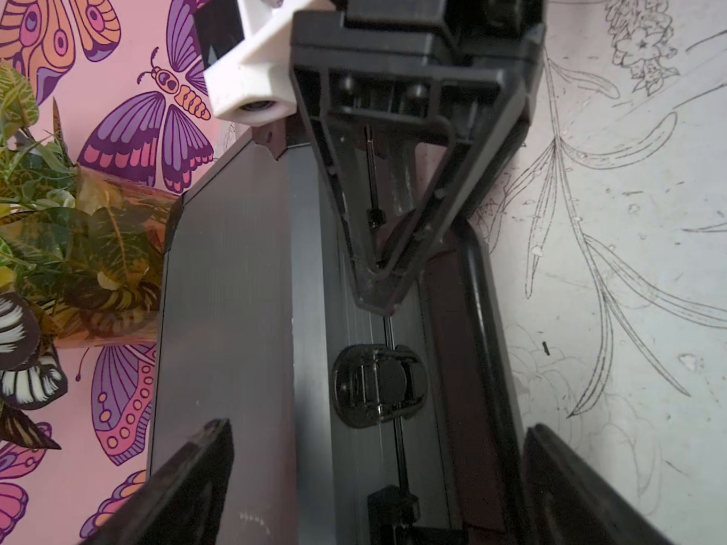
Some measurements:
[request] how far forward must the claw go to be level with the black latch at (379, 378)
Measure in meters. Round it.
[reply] 0.05 m along the approach axis.
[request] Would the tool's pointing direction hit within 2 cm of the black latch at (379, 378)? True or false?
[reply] False.
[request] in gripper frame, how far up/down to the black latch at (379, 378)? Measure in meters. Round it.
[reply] Shift 0.03 m down.
